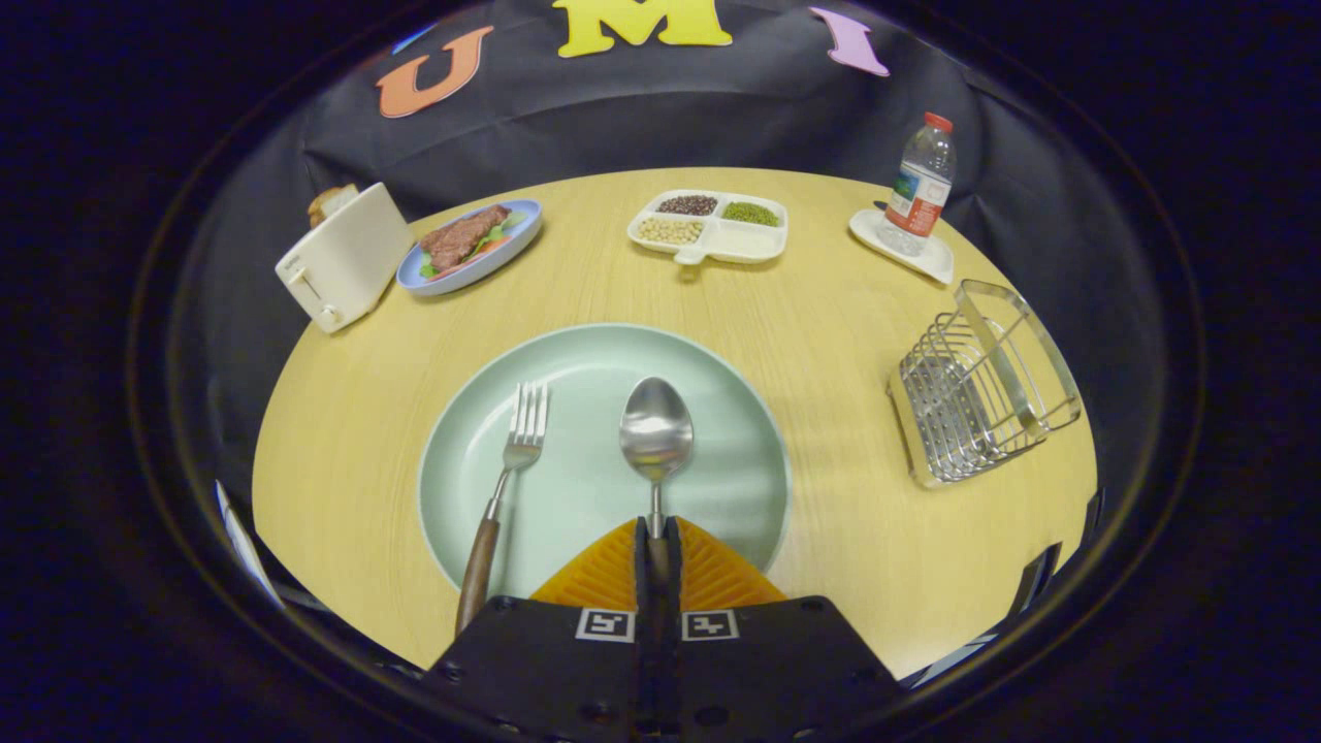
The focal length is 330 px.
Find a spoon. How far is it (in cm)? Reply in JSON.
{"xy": [653, 424], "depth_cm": 17.4}
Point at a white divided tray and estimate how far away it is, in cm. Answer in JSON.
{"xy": [736, 240], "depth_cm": 29.1}
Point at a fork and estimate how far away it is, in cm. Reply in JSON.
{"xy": [524, 440], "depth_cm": 18.1}
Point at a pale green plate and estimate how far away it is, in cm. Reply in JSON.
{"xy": [580, 491], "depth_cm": 16.6}
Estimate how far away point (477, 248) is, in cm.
31.7
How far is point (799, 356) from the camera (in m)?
0.22
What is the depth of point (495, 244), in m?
0.32
